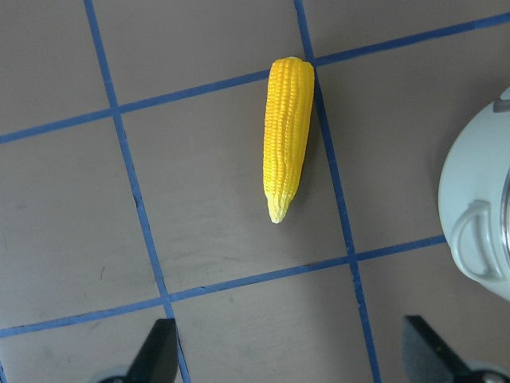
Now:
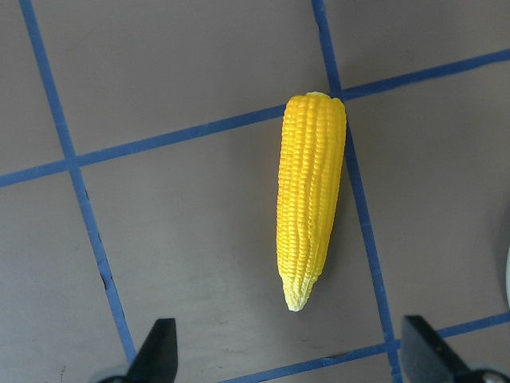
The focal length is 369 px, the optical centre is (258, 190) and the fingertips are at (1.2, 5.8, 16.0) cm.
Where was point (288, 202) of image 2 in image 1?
[270, 136]
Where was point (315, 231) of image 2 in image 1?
[289, 157]
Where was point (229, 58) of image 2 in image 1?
[231, 34]
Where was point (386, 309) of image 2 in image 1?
[348, 229]
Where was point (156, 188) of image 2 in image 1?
[176, 131]
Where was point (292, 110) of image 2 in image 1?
[274, 69]
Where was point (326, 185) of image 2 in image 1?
[297, 123]
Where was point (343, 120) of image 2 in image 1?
[311, 76]
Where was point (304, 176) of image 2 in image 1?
[281, 116]
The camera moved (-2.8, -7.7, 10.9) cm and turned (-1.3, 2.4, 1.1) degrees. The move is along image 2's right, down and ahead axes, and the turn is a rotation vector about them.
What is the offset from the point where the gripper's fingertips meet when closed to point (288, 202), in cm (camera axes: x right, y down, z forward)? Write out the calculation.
Same point in image 1: (270, 136)
Lens distortion: small
With the camera's turn undone = (270, 136) rotated by (1.3, -2.4, -1.1) degrees = (253, 127)
Parallax in y = 127 - 202 = -75 px
Pixels from centre = 127 - 190 = -63 px
Depth = (focal length * move down - pixels from centre * move ahead) / parallax = (369 * (-7.7) - (-63) * 10.9) / (-75) = (-2841.3 - (-686.7)) / (-75) = -2154.6 / (-75) = 28.7 cm
Right of the camera = (x - centre x) * depth / focal length = (288 - 258) * 28.7 / 369 = 2.3 cm
Down from the camera = (y - centre y) * depth / focal length = (202 - 190) * 28.7 / 369 = 0.9 cm
From the fingertips = (right, down, depth) - fingertips = (2.3, 0.9, 28.7) - (1.2, 5.8, 16.0) = (1.1, -4.9, 12.7) cm
Between the fingers? no
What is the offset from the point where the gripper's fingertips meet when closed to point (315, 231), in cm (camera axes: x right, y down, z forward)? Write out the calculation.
Same point in image 1: (289, 157)
Lens distortion: small
With the camera's turn undone = (289, 157) rotated by (1.3, -2.4, -1.1) degrees = (273, 148)
Parallax in y = 148 - 231 = -83 px
Pixels from centre = 148 - 190 = -42 px
Depth = (focal length * move down - pixels from centre * move ahead) / parallax = (369 * (-7.7) - (-42) * 10.9) / (-83) = (-2841.3 - (-457.8)) / (-83) = -2383.5 / (-83) = 28.7 cm
Right of the camera = (x - centre x) * depth / focal length = (315 - 258) * 28.7 / 369 = 4.4 cm
Down from the camera = (y - centre y) * depth / focal length = (231 - 190) * 28.7 / 369 = 3.2 cm
From the fingertips = (right, down, depth) - fingertips = (4.4, 3.2, 28.7) - (1.2, 5.8, 16.0) = (3.2, -2.6, 12.7) cm
Between the fingers? no
